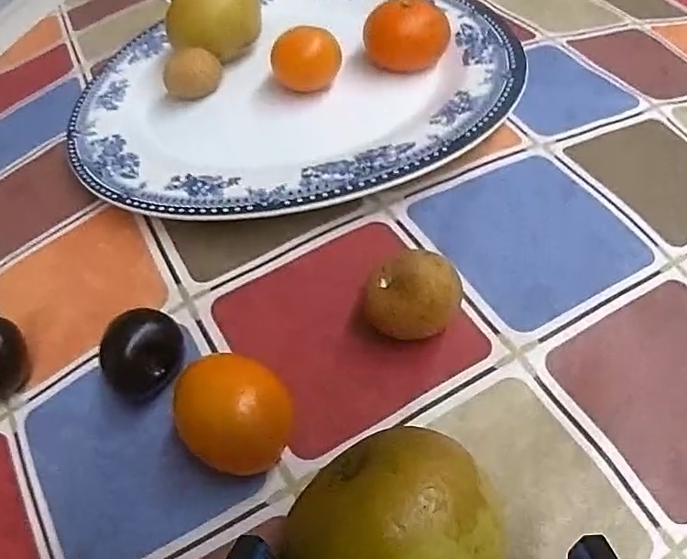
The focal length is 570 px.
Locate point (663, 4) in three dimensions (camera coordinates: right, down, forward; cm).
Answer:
(21.5, -21.2, 32.6)

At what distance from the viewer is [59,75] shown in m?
0.318

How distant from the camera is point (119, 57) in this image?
287mm

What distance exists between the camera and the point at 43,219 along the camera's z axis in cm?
22.8

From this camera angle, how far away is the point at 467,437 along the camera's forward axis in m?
0.148

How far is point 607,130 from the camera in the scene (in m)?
0.229

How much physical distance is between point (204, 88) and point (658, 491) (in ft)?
0.812

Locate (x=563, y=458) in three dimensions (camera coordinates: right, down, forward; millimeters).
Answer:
(61, 48, 141)

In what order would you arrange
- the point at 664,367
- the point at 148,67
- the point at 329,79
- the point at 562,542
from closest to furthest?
the point at 562,542, the point at 664,367, the point at 329,79, the point at 148,67

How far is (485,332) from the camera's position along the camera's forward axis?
0.169 metres

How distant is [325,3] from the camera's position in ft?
1.012

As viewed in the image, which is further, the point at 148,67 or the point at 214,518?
the point at 148,67

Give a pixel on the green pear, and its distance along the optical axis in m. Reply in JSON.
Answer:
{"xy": [398, 535], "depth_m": 0.093}

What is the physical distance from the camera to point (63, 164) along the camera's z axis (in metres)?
0.251

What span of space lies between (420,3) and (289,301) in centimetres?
15.7

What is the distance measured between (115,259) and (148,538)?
4.23 inches

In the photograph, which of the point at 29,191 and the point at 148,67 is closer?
the point at 29,191

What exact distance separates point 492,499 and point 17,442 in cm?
15.3
